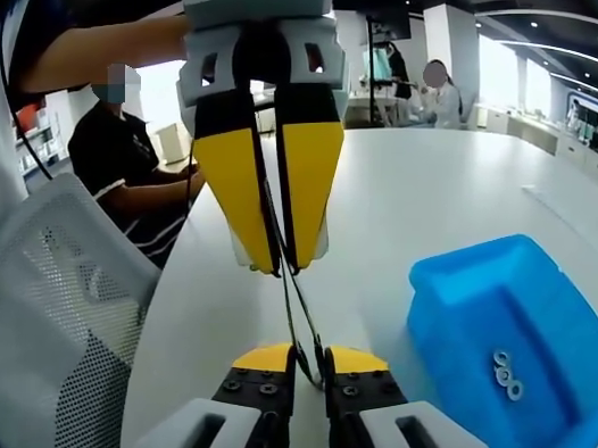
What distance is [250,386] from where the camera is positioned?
2.64 inches

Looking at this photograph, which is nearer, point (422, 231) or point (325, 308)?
point (325, 308)

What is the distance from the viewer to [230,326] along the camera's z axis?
0.540ft

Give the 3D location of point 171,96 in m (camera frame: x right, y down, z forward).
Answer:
(-2.306, -2.312, 3.437)

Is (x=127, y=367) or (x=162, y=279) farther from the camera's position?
(x=162, y=279)

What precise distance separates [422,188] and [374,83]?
5.512ft

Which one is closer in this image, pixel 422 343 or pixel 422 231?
pixel 422 343

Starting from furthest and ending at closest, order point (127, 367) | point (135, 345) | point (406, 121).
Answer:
1. point (406, 121)
2. point (135, 345)
3. point (127, 367)

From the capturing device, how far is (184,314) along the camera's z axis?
177mm

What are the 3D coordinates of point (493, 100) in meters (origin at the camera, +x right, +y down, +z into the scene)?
(3.485, -2.343, 2.865)

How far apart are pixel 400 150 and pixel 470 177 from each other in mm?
173

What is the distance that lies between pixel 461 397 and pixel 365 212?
225 millimetres

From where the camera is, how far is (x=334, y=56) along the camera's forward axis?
0.294ft

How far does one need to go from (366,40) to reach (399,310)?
2046 millimetres

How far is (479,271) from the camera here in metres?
0.133

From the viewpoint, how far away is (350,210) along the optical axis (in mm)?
282

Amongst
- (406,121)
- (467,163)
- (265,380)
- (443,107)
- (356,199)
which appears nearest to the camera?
(265,380)

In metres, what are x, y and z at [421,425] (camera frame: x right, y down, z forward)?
(0.031, 0.052, 0.039)

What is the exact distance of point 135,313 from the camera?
0.185 meters

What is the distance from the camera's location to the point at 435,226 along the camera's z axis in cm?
23.6

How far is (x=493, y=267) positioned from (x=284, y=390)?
16.9 centimetres

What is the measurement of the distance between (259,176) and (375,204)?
0.785 ft

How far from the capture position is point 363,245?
0.227 metres
